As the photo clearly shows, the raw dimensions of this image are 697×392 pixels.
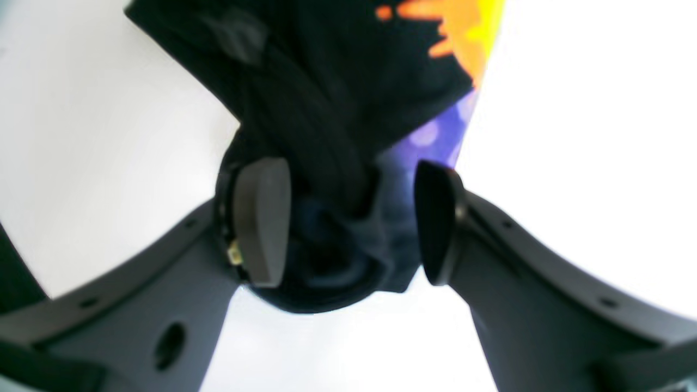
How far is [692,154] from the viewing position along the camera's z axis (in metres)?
0.136

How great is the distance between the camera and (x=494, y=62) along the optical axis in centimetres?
15.2

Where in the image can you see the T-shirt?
(328, 81)

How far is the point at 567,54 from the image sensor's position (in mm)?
148

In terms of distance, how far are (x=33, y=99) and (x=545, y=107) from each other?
32.4 centimetres

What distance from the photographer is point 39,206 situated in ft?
0.655

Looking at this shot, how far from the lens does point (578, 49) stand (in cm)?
14.7

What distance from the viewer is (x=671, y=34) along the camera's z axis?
0.461ft

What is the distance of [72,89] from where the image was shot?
0.653 feet

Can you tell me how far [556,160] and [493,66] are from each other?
0.057 meters

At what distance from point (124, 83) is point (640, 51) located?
29.3 cm

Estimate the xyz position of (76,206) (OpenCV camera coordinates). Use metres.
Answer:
(-0.180, 0.007, 0.195)

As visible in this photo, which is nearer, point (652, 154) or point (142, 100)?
point (652, 154)

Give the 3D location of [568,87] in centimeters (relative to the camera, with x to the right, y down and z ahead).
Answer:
(10.9, -5.4, 14.7)

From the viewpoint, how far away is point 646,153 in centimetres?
14.0

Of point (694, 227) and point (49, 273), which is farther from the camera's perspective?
point (49, 273)

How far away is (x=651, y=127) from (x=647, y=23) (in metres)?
0.052
